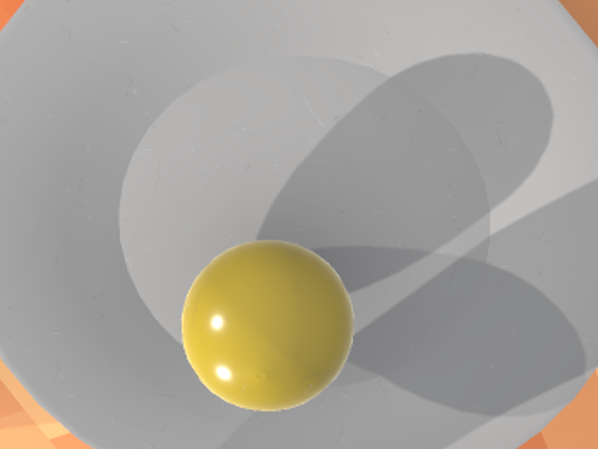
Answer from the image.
Work out how far the surface at [502, 437] is from the camera's viewpoint.
Options: 0.298 metres | 0.457 metres
0.298 metres
I need to know which of the ball at [268, 324] and the surface at [36, 345] is farther from the camera.
Options: the surface at [36, 345] | the ball at [268, 324]
the surface at [36, 345]
How far is the plate at [324, 141] from where the picture was taken?
Options: 0.267 metres | 0.157 metres
0.267 metres
Let me know the depth of the surface at [528, 352].
Options: 0.138 metres | 0.288 metres | 0.066 metres
0.288 metres
Is it the case that the surface at [321, 376] is closer to the camera than the surface at [11, 441]?
Options: No | Yes
Yes
Determine the distance from the surface at [321, 376] to the surface at [502, 437].
Options: 0.027 metres | 0.176 metres | 0.050 metres | 0.094 metres
0.094 metres
Estimate how far from the lens the surface at [230, 209] is.
Options: 0.134 metres | 0.280 metres
0.280 metres
